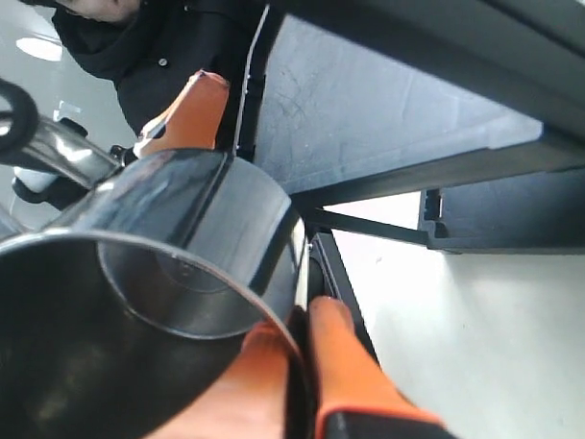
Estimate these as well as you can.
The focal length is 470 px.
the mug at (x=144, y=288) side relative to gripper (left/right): Left
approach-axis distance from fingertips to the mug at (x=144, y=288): 0.039 m
